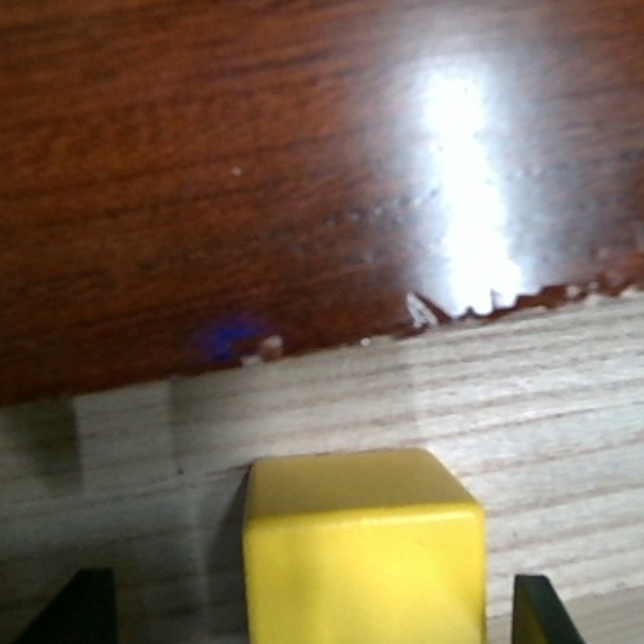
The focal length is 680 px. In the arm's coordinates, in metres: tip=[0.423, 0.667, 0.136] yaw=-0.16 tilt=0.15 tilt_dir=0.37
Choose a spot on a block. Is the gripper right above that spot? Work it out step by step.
Block: at (366, 541)
Where the gripper would land: (320, 590)
Error right in the image ≈ 0.008 m
Error up in the image ≈ 0.021 m
Image right, in the arm's axes = (cos(yaw), sin(yaw)) = (cos(-0.16), sin(-0.16)) = (0.987, -0.159)
Image up, in the arm's axes = (-sin(yaw), cos(yaw)) = (0.159, 0.987)
Move = error right × image right + error up × image up = 0.008 × (0.987, -0.159) + 0.021 × (0.159, 0.987) = (0.011, 0.019) m
Goal = tip + move = (0.423, 0.667) + (0.011, 0.019) = (0.434, 0.686) m
Length of the move = √(0.011² + 0.019²) = 0.022 m
Lined up (within 0.02 m)? 0.022 ≥ 0.02, so no
